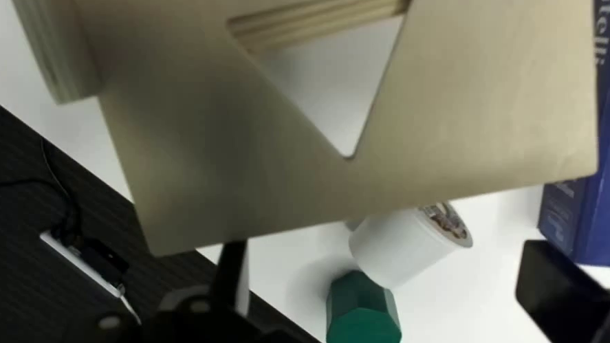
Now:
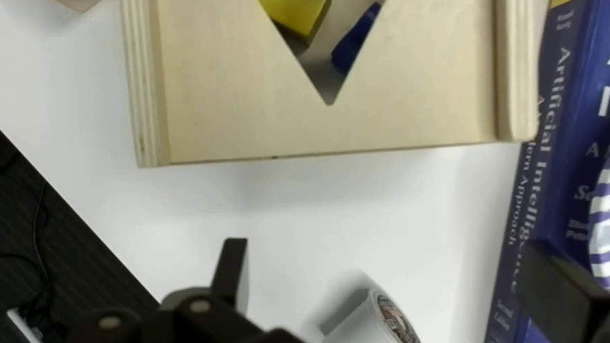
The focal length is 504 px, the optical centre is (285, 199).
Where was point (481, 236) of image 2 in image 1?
hidden
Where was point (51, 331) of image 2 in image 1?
[87, 248]
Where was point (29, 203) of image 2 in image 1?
hidden
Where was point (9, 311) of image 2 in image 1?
[42, 235]
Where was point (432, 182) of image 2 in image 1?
hidden
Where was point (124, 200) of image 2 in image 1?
[89, 110]
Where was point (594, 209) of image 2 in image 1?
out of view
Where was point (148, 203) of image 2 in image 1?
hidden
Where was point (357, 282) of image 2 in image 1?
hidden
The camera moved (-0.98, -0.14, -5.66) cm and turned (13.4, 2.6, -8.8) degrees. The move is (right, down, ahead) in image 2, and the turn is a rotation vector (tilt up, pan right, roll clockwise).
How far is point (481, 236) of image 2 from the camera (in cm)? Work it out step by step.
Same point in image 1: hidden, so can't triangulate
Depth ≈ 31.7 cm
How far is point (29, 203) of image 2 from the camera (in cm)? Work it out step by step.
Same point in image 1: hidden, so can't triangulate
Depth ≈ 118.0 cm
